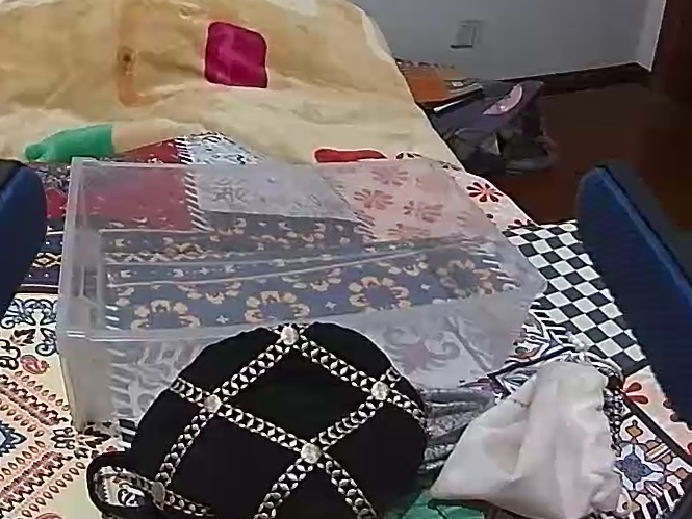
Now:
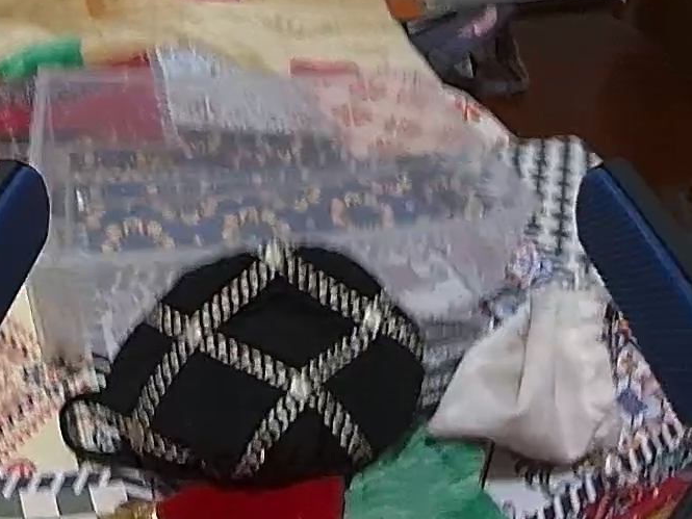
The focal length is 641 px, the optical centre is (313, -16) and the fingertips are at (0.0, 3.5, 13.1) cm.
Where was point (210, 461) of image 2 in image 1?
[226, 517]
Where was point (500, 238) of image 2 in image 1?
[511, 316]
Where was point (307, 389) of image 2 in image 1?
[316, 452]
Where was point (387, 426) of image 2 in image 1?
[391, 489]
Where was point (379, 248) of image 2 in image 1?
[394, 327]
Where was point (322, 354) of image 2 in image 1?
[331, 421]
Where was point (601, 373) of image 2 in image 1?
[602, 442]
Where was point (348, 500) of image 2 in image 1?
out of view
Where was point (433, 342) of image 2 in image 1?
[439, 413]
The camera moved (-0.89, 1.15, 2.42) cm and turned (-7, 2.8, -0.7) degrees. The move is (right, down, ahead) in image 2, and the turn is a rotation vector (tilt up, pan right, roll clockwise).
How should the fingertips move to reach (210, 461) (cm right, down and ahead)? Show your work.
Same point in image 1: (226, 517)
Lens distortion: too large to triangulate
Estimated depth ≈ 17.5 cm
Right of the camera ≈ -3.6 cm
Down from the camera ≈ 16.6 cm
From the fingertips = (right, down, depth) - fingertips = (-3.6, 16.6, 17.5) - (0.0, 3.5, 13.1) = (-3.6, 13.1, 4.4) cm
Would closing now pinch that exact spot? no
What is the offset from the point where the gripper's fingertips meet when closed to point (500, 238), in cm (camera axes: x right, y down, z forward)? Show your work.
Same point in image 1: (511, 316)
Lens distortion: too large to triangulate
Estimated depth ≈ 31.0 cm
Right of the camera ≈ 9.9 cm
Down from the camera ≈ 13.5 cm
From the fingertips = (right, down, depth) - fingertips = (9.9, 13.5, 31.0) - (0.0, 3.5, 13.1) = (9.9, 10.0, 17.9) cm
Would closing now pinch that exact spot? no
